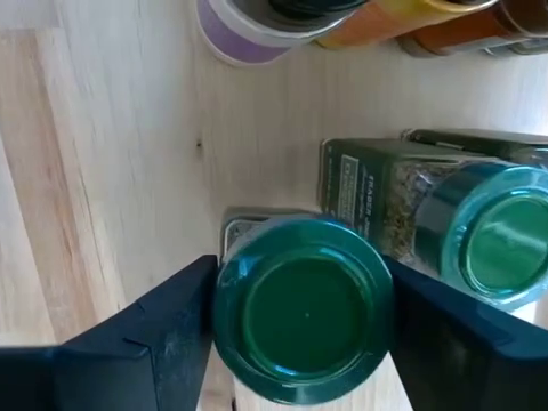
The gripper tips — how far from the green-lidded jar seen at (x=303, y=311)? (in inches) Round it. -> 1
